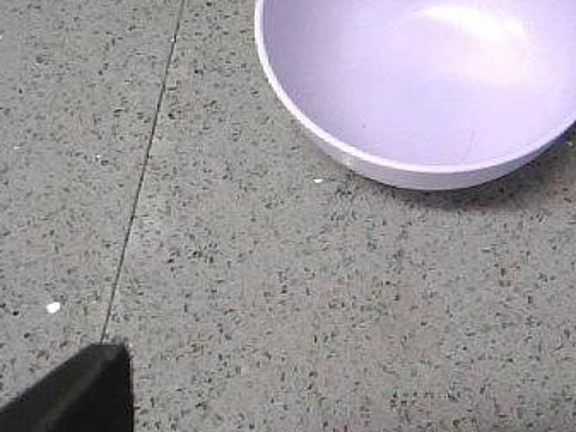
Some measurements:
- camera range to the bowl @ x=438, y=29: 35.7 centimetres
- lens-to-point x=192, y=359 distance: 32.3 centimetres
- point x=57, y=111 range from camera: 37.4 centimetres
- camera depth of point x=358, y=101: 34.6 centimetres
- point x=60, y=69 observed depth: 38.4 centimetres
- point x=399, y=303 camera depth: 32.3 centimetres
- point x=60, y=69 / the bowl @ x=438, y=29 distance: 16.5 centimetres
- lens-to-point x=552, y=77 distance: 32.6 centimetres
